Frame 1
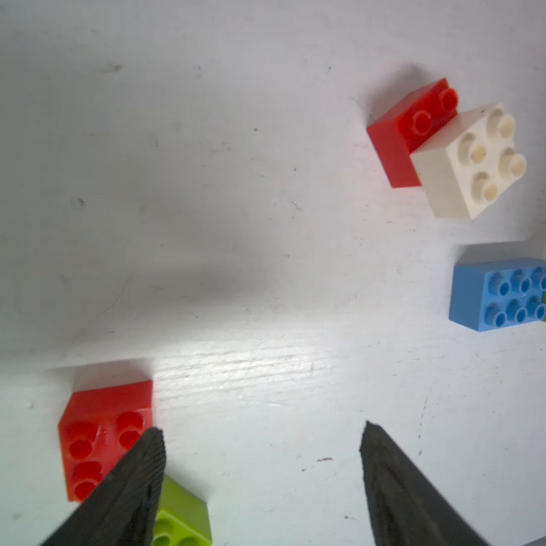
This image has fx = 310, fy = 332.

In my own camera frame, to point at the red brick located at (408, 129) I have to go up.
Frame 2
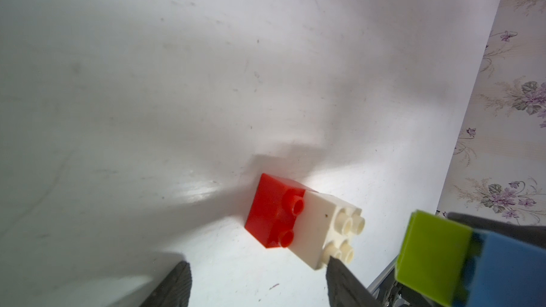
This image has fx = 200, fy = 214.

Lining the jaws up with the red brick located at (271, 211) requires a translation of 0.006m to the right and 0.018m up.
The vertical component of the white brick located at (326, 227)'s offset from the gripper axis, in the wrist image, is 0.016m up.
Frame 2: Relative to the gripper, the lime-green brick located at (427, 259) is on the right.
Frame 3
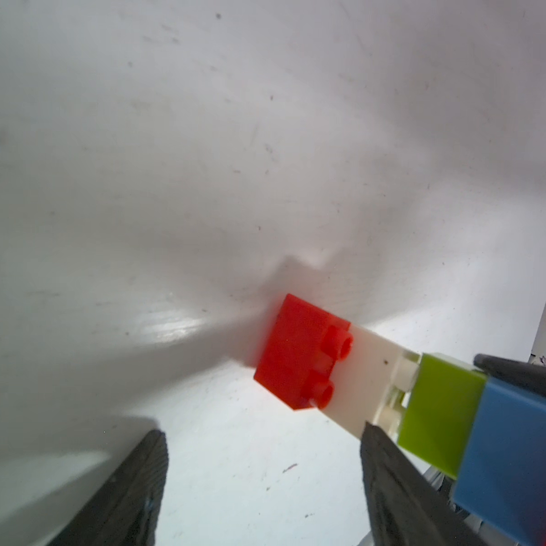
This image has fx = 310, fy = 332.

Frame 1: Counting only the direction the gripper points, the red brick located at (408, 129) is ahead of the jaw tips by 0.076m.
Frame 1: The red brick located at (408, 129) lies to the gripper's right.
